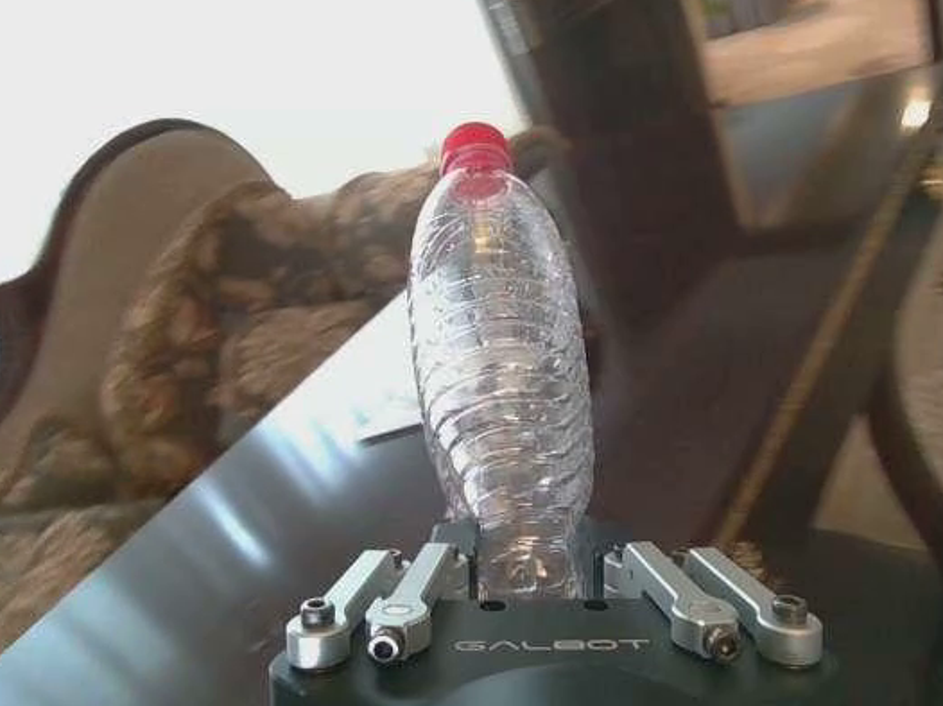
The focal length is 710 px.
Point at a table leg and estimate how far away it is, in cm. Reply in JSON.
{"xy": [917, 488], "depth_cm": 93.0}
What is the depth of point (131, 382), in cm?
148.5
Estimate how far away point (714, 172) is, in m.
0.71
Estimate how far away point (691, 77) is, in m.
2.68
